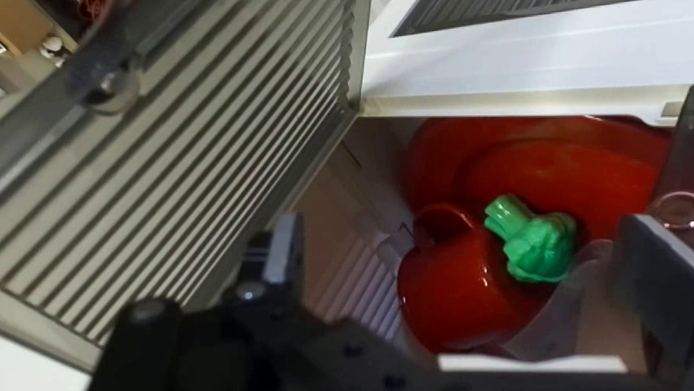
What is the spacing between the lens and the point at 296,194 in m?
0.356

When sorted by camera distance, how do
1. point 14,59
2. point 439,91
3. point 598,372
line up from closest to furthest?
point 598,372
point 439,91
point 14,59

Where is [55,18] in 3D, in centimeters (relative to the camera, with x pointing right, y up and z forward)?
(-101.6, 61.6, 194.9)

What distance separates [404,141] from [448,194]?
0.049 meters

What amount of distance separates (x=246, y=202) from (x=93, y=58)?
0.501ft

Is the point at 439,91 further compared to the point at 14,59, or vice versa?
the point at 14,59

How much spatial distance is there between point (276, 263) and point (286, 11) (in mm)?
122

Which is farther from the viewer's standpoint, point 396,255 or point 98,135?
point 396,255

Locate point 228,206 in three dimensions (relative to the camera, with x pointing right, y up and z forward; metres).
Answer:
(-0.056, -0.005, 0.268)

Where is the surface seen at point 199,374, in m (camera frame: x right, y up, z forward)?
(-0.029, -0.035, 0.112)

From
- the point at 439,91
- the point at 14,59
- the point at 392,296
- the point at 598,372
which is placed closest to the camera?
the point at 598,372

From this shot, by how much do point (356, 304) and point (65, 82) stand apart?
1.086 ft

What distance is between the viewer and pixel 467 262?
15.33 inches

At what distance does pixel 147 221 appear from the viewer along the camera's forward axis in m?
0.202

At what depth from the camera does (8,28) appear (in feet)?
5.558

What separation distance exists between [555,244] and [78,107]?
0.298 meters

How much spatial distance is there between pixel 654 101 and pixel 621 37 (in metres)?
0.041

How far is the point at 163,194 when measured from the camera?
0.666ft

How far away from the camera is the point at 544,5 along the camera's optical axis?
30.7cm

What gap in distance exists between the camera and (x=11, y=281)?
149 millimetres

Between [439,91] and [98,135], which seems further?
[439,91]

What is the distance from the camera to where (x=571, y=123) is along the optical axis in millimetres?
287

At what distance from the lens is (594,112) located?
9.51 inches
